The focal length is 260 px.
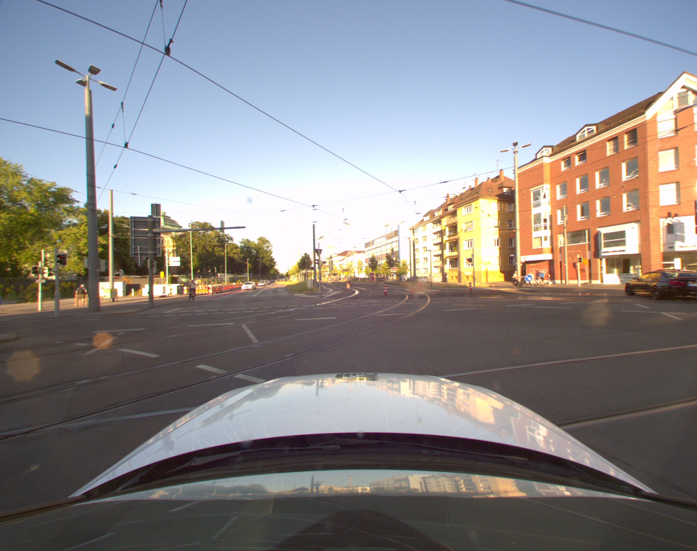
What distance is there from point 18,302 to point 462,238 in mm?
61193

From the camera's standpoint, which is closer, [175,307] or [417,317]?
[417,317]

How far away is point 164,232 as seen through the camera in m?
18.2

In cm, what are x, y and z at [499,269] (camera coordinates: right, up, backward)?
(2586, 74, -4624)

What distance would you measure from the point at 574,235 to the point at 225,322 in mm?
42946

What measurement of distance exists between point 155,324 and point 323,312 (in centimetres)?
636

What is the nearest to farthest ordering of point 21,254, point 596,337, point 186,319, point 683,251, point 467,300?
point 596,337 → point 186,319 → point 467,300 → point 683,251 → point 21,254

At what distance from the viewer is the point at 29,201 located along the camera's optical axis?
41.0 m

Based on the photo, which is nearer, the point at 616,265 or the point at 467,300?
the point at 467,300

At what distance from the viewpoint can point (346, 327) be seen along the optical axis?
795cm

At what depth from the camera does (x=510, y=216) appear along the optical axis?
47.1m

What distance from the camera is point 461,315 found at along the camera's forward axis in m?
9.28

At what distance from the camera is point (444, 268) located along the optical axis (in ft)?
198

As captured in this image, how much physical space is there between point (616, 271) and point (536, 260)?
8330mm

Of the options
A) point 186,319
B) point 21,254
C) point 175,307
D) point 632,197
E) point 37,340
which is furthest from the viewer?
point 21,254

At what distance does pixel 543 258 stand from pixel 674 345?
36.1 m

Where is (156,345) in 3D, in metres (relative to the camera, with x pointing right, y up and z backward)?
(-4.78, -1.71, -6.33)

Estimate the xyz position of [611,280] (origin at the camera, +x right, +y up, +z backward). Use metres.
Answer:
(29.12, -0.70, -29.39)

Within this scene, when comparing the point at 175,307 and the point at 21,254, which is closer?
the point at 175,307

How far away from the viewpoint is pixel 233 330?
800 centimetres

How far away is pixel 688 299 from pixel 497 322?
1205 centimetres

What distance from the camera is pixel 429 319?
8673mm

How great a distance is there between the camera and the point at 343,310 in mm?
11926
